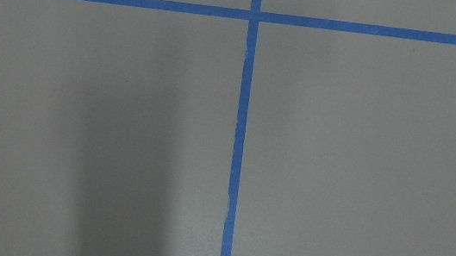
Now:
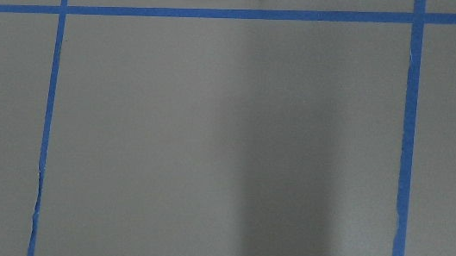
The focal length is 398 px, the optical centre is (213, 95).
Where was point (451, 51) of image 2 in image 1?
[280, 48]
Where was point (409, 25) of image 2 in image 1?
[246, 22]
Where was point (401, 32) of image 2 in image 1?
[239, 27]
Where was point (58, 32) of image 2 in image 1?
out of view
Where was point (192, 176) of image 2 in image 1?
[24, 167]
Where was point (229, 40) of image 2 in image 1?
[72, 23]
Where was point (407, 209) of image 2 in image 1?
[237, 194]
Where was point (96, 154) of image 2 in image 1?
out of view
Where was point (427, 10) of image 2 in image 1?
[262, 9]
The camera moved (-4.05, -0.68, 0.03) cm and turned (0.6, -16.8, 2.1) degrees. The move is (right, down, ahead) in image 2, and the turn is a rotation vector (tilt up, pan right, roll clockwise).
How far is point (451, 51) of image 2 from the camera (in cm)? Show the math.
Match in image 1: (280, 48)
Lens distortion: small
Without the rotation = (280, 48) rotated by (-0.6, 16.8, -2.1) degrees = (408, 43)
Parallax in x = 408 - 451 = -43 px
Pixels from centre = 408 - 213 = 195 px
Depth = (focal length * move right - pixels from centre * move ahead) / parallax = (398 * (-4.05) - 195 * 0.03) / (-43) = (-1611.9 - 5.85) / (-43) = -1617.75 / (-43) = 37.6 cm
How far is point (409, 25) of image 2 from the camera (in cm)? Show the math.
Match in image 1: (246, 22)
Lens distortion: small
Without the rotation = (246, 22) rotated by (-0.6, 16.8, -2.1) degrees = (367, 18)
Parallax in x = 367 - 409 = -42 px
Pixels from centre = 367 - 213 = 154 px
Depth = (focal length * move right - pixels from centre * move ahead) / parallax = (398 * (-4.05) - 154 * 0.03) / (-42) = (-1611.9 - 4.62) / (-42) = -1616.52 / (-42) = 38.5 cm
